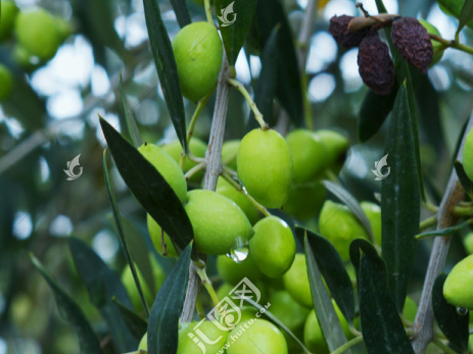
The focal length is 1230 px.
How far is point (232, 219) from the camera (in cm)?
30.2
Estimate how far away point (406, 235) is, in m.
0.332
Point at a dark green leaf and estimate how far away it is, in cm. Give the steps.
Location: (399, 201)
Endpoints: (399, 311), (404, 83)
Size in the image = √((404 - 399)² + (311 - 83)²) = 228 px
Real size ≈ 6.2 cm
Depth = focal length · real size / size in the image = 1230 · 6.2 / 228 = 33.4 cm
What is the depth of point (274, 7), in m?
0.403
